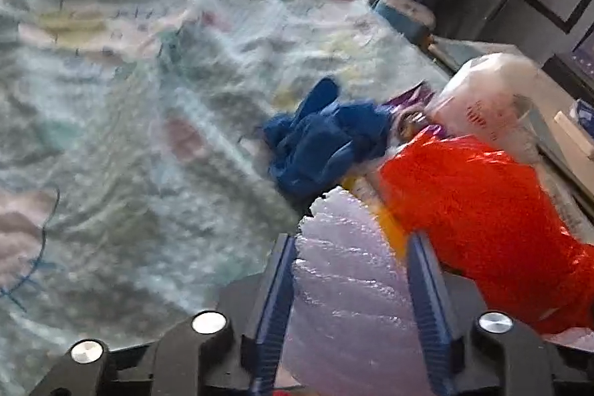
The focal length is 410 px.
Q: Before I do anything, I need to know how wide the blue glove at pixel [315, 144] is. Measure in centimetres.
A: 6.6
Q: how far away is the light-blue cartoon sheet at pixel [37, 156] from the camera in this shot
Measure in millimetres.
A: 156
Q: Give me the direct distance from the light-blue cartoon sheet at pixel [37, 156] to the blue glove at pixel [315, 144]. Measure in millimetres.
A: 139
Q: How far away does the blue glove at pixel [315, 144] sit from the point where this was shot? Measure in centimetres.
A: 19.7
